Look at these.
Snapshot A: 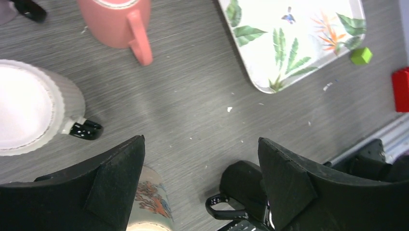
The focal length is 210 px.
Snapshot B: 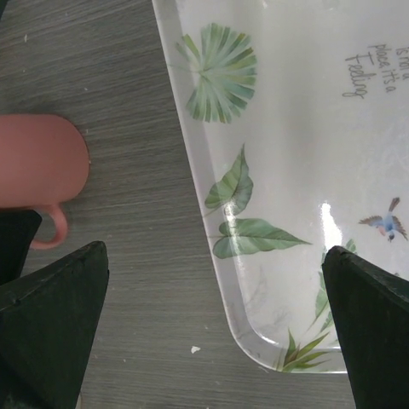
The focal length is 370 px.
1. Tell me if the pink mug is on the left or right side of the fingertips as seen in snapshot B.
left
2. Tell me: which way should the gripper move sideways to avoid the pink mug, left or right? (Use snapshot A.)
right
